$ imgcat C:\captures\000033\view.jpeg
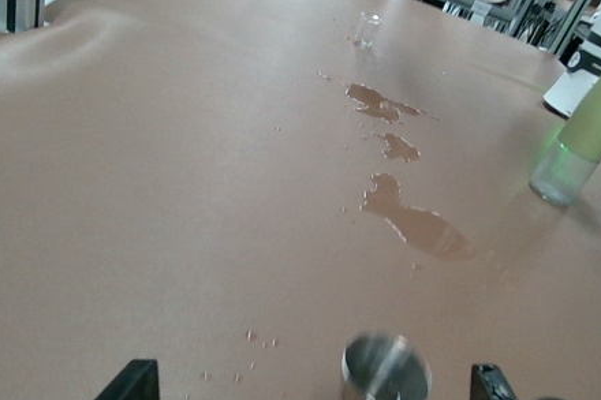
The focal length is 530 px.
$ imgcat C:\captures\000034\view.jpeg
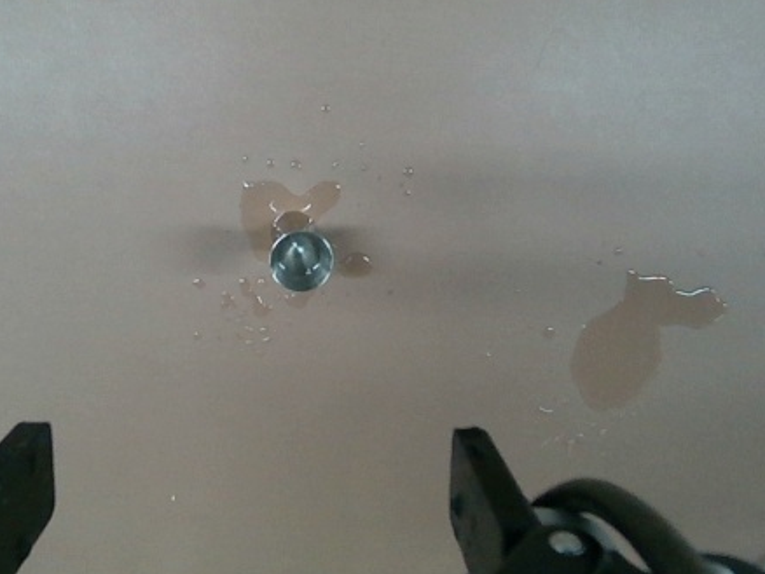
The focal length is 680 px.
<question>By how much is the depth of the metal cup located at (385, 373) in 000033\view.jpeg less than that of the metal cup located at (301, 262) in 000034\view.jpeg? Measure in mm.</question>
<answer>248</answer>
